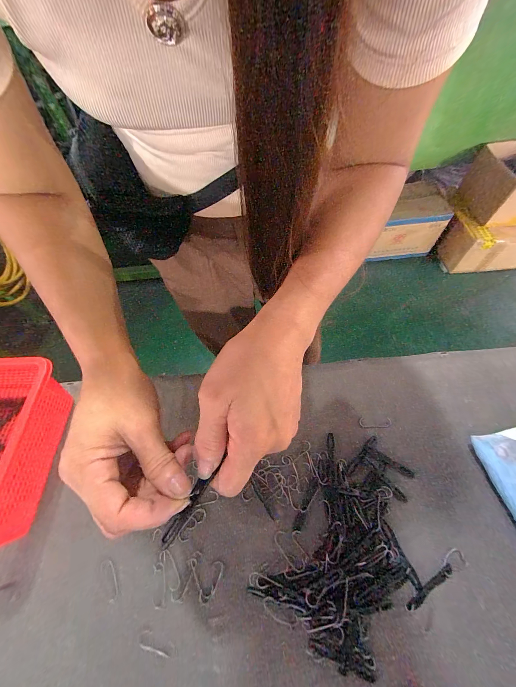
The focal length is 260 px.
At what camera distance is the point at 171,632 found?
28.8cm

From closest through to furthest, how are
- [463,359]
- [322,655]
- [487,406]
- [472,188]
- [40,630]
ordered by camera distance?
[322,655]
[40,630]
[487,406]
[463,359]
[472,188]

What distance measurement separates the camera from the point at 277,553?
0.314 metres

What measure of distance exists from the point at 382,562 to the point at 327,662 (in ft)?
0.358

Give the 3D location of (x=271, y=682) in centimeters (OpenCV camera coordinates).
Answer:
(1.4, 35.1, 26.7)

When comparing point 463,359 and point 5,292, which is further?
point 5,292

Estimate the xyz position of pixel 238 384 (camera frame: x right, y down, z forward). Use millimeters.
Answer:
(-11, 24, 154)

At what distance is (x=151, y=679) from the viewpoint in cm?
27.2

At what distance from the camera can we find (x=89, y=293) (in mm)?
217

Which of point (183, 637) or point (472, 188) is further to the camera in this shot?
point (472, 188)

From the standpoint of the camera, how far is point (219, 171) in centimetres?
29.7

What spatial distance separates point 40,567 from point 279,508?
1.015 feet

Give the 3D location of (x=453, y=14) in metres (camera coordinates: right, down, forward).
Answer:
(0.110, -0.186, 0.145)

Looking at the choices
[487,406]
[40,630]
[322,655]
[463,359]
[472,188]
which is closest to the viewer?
[322,655]

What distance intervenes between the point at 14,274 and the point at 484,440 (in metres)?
1.602

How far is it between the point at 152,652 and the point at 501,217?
1.715 m

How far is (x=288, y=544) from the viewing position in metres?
0.317

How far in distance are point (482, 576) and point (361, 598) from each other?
14.0 centimetres

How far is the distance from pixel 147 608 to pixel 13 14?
51.1 cm

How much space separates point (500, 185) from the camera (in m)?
1.126

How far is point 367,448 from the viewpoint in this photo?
0.367 metres

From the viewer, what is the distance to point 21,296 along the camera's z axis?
112.7 cm

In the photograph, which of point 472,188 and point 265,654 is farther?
point 472,188
